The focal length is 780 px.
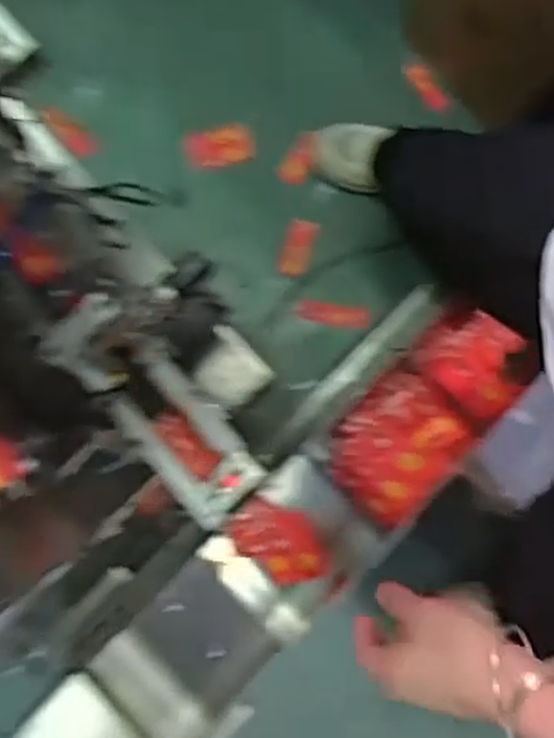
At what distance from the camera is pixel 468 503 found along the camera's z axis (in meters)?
1.23

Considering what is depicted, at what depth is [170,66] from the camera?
1.30 metres

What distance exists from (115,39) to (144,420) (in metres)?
0.77

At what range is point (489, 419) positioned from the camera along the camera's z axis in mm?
885

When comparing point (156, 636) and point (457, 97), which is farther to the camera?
point (457, 97)

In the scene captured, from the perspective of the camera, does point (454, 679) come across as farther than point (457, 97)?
No

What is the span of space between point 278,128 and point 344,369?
630 mm

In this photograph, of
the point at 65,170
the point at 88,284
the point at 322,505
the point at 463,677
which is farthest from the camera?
the point at 65,170

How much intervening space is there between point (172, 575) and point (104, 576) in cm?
9.2

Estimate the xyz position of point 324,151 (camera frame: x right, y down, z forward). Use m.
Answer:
(0.077, -0.351, 1.202)

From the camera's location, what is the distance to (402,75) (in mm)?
1265

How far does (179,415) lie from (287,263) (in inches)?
19.84

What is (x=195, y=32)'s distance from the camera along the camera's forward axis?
4.081ft

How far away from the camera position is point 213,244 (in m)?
1.27

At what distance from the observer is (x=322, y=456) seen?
2.953 feet

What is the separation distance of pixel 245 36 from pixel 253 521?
795 millimetres

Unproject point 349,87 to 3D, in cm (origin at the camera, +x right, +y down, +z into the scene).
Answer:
(12.8, -49.6, 130.4)

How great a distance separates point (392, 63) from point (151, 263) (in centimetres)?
54.0

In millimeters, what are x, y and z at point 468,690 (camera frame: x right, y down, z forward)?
(110, 178, 478)

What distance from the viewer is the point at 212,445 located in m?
0.81

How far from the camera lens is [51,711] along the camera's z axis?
88.9 centimetres

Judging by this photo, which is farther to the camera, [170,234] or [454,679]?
[170,234]

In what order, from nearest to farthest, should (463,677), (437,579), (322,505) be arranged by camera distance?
1. (463,677)
2. (322,505)
3. (437,579)
